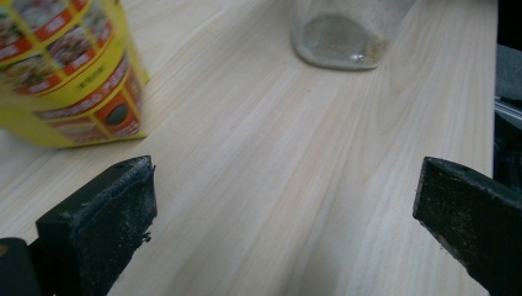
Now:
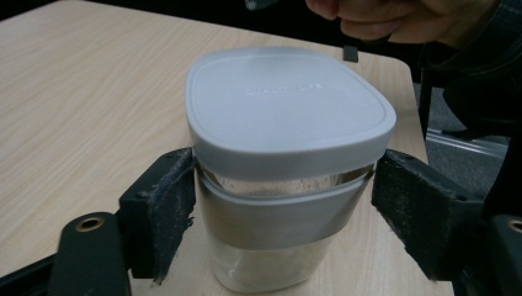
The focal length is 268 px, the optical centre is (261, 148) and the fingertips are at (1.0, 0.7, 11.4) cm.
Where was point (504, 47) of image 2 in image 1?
out of view
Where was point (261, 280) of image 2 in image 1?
[329, 50]
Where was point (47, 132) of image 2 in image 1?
out of view
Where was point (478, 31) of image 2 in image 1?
out of view
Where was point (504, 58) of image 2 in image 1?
out of view
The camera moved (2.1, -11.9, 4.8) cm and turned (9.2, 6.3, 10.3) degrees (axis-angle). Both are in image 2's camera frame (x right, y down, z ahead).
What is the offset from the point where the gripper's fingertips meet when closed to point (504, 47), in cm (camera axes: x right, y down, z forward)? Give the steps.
In image 1: out of view, so can't triangulate
Estimated depth ≈ 20.0 cm
Right of the camera ≈ 18.3 cm
Down from the camera ≈ -7.6 cm
From the fingertips = (right, down, depth) - fingertips = (18.3, -7.6, 20.0) - (1.0, 0.7, 11.4) = (17.3, -8.3, 8.6) cm
Would closing now pinch that exact spot? no
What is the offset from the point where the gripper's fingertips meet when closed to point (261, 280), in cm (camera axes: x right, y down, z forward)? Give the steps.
In image 1: (329, 50)
Lens distortion: small
With the camera's turn undone = (329, 50) rotated by (-9.2, -6.3, -10.3) degrees = (283, 90)
Shift in y = 90 - 280 = -190 px
Pixels from centre = 90 - 148 = -58 px
Depth = (focal length × move down - pixels from centre × move ahead) / shift = (268 × (-11.9) - (-58) × 4.8) / (-190) = (-3189.2 - (-278.4)) / (-190) = -2910.8 / (-190) = 15.3 cm
Right of the camera = (x - centre x) × depth / focal length = (261 - 261) × 15.3 / 268 = 0.0 cm
Down from the camera = (y - centre y) × depth / focal length = (280 - 148) × 15.3 / 268 = 7.5 cm
From the fingertips = (right, down, depth) - fingertips = (0.0, 7.5, 15.3) - (1.0, 0.7, 11.4) = (-1.0, 6.8, 3.9) cm
Would closing now pinch that exact spot? no
